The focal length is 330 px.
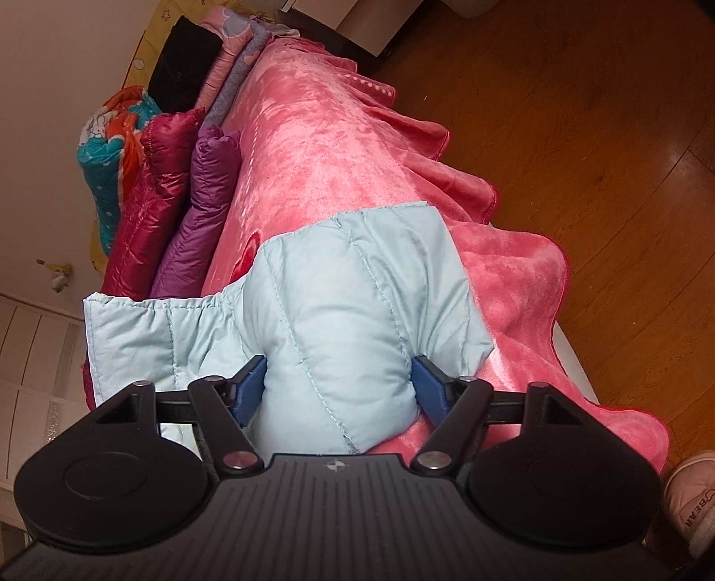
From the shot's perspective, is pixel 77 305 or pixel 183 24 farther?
pixel 77 305

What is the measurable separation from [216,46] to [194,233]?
93.5cm

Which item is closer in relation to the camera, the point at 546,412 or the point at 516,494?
the point at 516,494

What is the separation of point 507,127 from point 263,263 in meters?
0.690

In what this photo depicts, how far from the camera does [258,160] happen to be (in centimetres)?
32.5

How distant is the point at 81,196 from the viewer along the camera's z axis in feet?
4.972

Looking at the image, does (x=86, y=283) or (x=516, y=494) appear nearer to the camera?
(x=516, y=494)

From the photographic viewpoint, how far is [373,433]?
0.109 m

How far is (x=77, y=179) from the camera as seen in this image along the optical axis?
4.688 feet

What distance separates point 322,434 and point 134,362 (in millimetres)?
103

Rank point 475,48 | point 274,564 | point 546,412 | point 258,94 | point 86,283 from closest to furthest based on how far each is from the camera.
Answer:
point 274,564 → point 546,412 → point 258,94 → point 475,48 → point 86,283

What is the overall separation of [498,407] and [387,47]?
141.3cm

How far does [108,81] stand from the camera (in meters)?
1.104

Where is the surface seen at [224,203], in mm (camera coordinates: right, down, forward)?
(-143, -102, 372)

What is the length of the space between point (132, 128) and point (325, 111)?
105.1cm

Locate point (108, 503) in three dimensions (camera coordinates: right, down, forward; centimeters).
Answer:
(-4.0, 3.7, 3.7)

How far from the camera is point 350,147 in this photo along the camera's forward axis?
28.5 centimetres

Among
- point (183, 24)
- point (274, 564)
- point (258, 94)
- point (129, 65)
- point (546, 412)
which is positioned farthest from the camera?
point (129, 65)

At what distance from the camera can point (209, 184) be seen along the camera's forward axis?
355 millimetres

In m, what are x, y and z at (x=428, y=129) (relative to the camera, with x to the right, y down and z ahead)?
(0.125, -0.235, 0.443)

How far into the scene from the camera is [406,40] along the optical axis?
3.350 feet

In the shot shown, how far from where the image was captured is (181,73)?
0.917 metres
